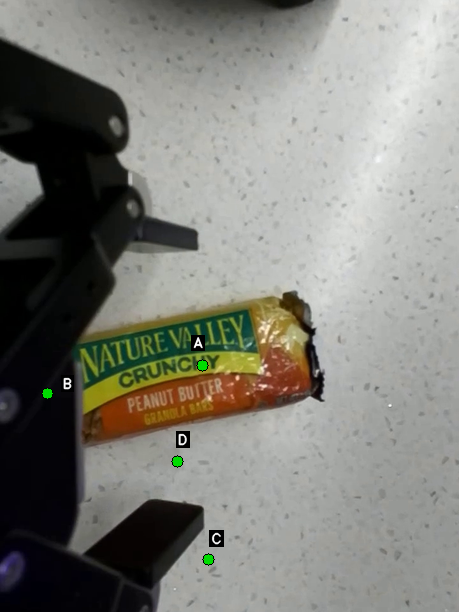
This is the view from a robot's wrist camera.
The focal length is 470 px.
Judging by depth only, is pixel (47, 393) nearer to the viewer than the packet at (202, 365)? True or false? true
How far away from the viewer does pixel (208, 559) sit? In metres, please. 0.198 m
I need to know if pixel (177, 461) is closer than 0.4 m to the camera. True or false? true
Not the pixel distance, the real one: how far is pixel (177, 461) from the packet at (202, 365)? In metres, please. 0.051 m
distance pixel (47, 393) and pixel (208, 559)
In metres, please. 0.150 m
